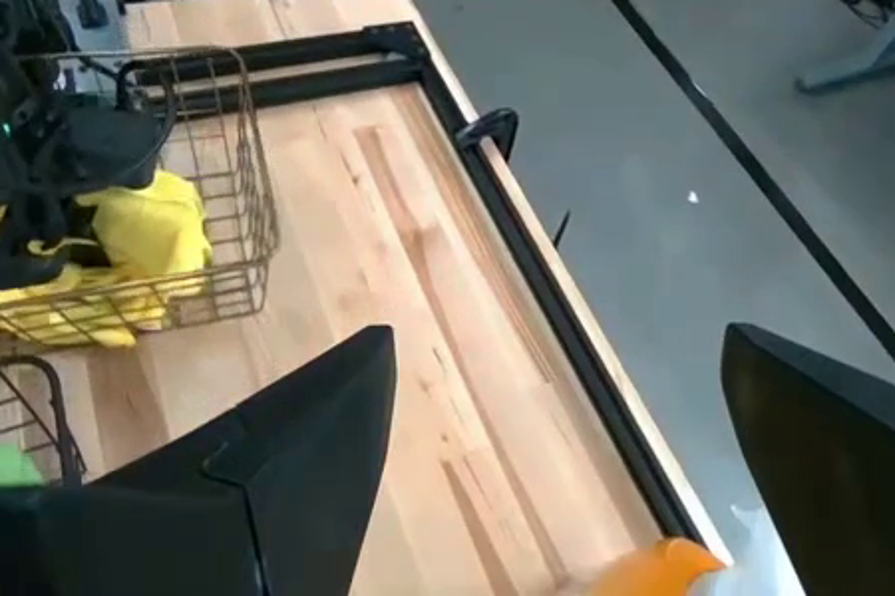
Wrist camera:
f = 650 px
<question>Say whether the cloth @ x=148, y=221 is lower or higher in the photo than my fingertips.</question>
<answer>higher</answer>
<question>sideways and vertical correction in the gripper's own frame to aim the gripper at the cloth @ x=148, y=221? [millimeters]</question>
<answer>left by 261; down by 87</answer>
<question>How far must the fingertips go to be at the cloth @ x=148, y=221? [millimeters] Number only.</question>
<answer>428</answer>
